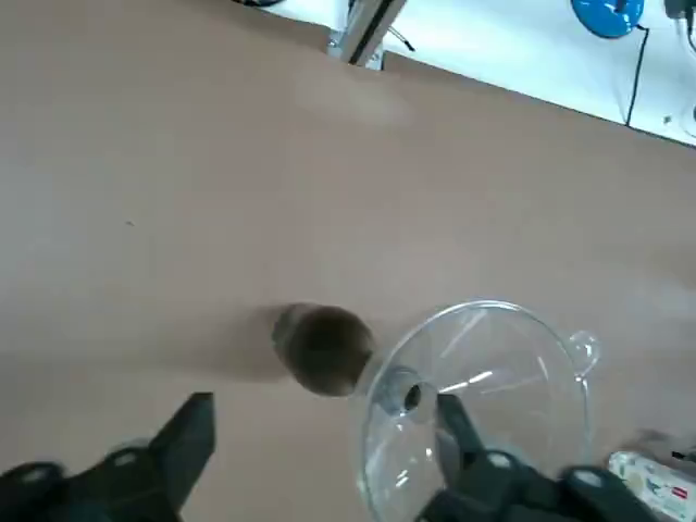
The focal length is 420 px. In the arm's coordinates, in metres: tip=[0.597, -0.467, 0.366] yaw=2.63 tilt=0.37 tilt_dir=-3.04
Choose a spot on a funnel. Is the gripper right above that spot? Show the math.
Funnel: pixel (479, 404)
Going straight down, the gripper lands at: (254, 333)
Gap right in the picture ≈ 0.173 m
Gap up in the picture ≈ -0.050 m
Picture right, in the arm's axes = (cos(yaw), sin(yaw)) = (cos(2.63), sin(2.63)) = (-0.872, 0.490)
Picture up, in the arm's axes = (-sin(yaw), cos(yaw)) = (-0.490, -0.872)
Move = gap right × picture right + gap up × picture up = 0.173 × (-0.872, 0.490) + (-0.050) × (-0.490, -0.872) = (-0.126, 0.128) m
Target = tip + move = (0.597, -0.467) + (-0.126, 0.128) = (0.471, -0.339) m
Length of the move = √((-0.126)² + 0.128²) = 0.180 m
Lined up (within 0.02 m)? 0.180 ≥ 0.02, so no
